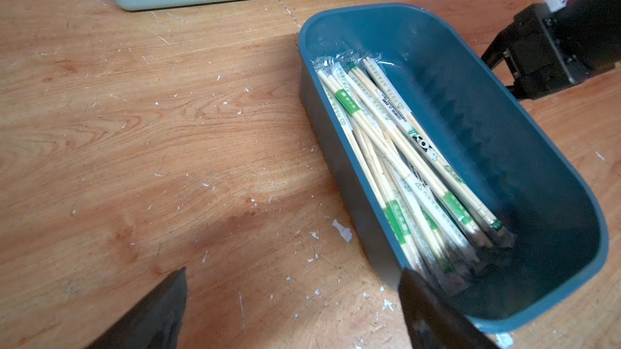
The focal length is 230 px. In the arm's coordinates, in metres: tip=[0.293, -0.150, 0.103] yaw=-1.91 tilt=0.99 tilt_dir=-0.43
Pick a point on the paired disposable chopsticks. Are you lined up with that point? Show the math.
Paired disposable chopsticks: pixel (405, 170)
Spot straight below the gripper: (275, 285)
Offset right in the picture ~ 0.114 m
Offset up in the picture ~ 0.084 m
Picture right, in the arm's axes = (cos(yaw), sin(yaw)) = (cos(-1.91), sin(-1.91)) = (-0.333, -0.943)
Picture up, in the arm's axes = (-sin(yaw), cos(yaw)) = (0.943, -0.333)
Move = offset right * picture right + offset up * picture up = 0.114 * (-0.333, -0.943) + 0.084 * (0.943, -0.333) = (0.041, -0.135) m
Target = tip + move = (0.293, -0.150) + (0.041, -0.135) = (0.334, -0.285) m
Length of the move = sqrt(0.041**2 + (-0.135)**2) = 0.141 m
Lined up (within 0.02 m)? 0.141 >= 0.02, so no
